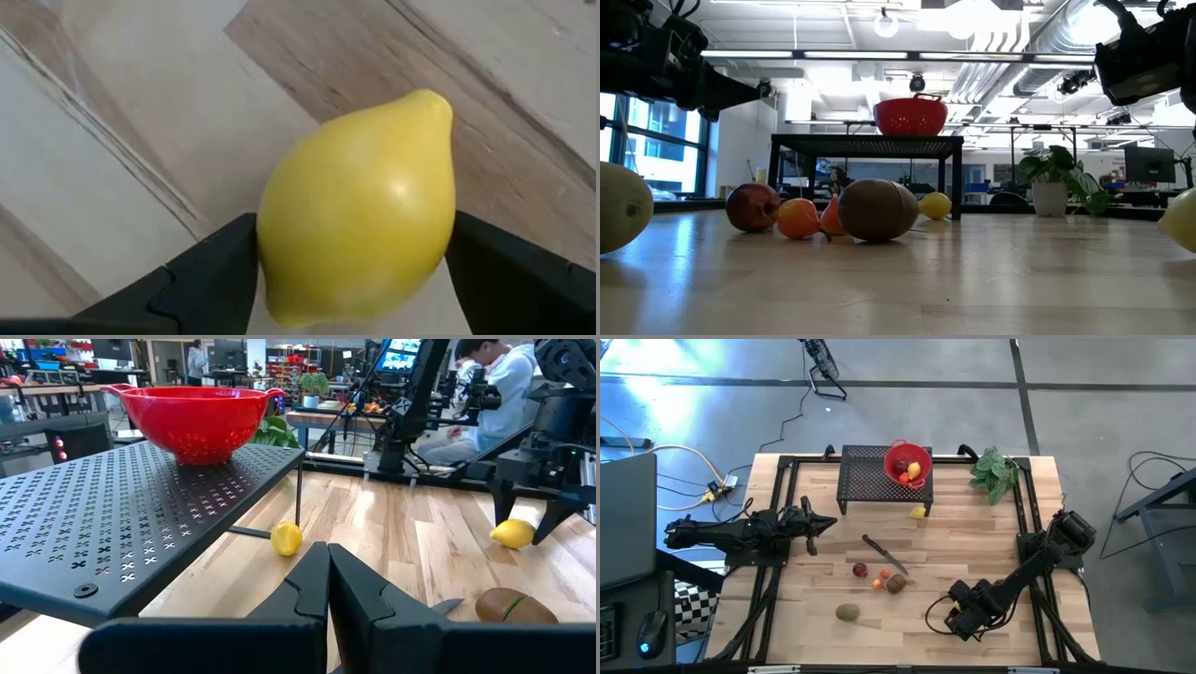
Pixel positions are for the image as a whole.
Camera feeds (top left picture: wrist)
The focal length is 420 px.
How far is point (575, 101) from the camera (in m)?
0.12
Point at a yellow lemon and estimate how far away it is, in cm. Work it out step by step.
Location: (358, 209)
Opposite edges: (352, 112), (360, 321)
Apparent size = sqrt((360 - 352)^2 + (321 - 112)^2) = 209 px
True size: about 4.8 cm
Distance = focal length * true size / apparent size = 420 * 4.8 / 209 = 9.6 cm
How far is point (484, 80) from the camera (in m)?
0.12
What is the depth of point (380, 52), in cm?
11.8
